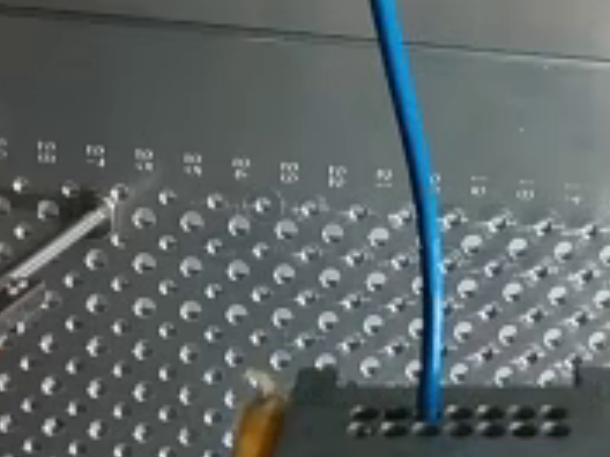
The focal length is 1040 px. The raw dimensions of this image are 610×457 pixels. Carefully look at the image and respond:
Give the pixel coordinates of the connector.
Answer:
[459, 455]

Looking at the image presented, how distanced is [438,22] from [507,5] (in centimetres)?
2.8

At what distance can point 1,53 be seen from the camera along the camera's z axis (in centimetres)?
44.6

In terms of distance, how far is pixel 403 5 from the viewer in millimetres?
422

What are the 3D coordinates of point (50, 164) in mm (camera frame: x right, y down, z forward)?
(-105, -26, 455)

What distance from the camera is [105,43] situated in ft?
1.444

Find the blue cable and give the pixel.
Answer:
(403, 115)

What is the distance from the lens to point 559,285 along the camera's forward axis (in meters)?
0.442

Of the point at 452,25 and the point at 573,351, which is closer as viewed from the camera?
the point at 452,25

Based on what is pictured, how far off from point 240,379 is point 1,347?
0.344 ft

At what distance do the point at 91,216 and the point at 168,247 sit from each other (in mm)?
35

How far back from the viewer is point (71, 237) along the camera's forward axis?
0.419 m

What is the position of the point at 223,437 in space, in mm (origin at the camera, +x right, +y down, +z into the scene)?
(-37, 95, 478)

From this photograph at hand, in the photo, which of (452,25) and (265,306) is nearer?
(452,25)

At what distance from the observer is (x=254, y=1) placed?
0.428 metres

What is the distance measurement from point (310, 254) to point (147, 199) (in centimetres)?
7.2

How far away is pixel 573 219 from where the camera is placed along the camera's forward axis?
43.4 centimetres

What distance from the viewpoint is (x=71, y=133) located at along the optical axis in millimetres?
451
